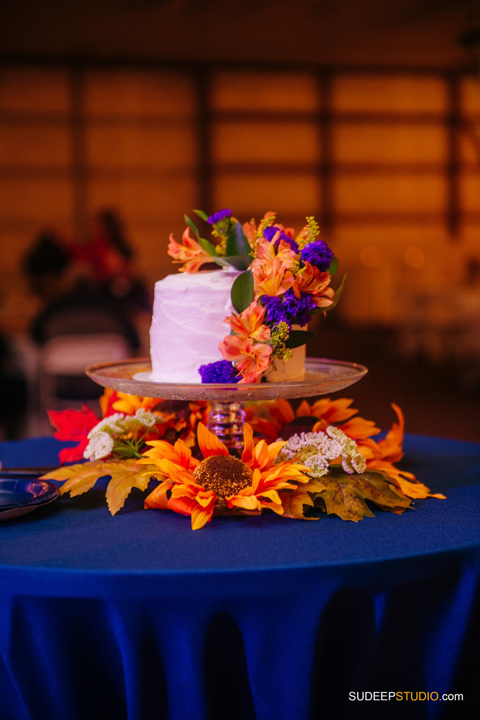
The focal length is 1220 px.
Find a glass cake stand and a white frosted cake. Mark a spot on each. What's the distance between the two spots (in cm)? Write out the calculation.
Glass cake stand: at (227, 395), depth ≈ 123.5 cm
White frosted cake: at (189, 323), depth ≈ 131.1 cm
Difference in the image plane ≈ 8.6 cm
Depth difference = 131.1 - 123.5 = 7.6 cm
Distance = √(difference in the image plane² + depth difference²) = √(8.6² + 7.6²) = 11.5 cm
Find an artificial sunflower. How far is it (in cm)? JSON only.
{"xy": [221, 477], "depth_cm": 120.2}
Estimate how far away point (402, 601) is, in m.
1.129
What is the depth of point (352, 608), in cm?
112.6
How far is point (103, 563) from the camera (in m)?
1.090
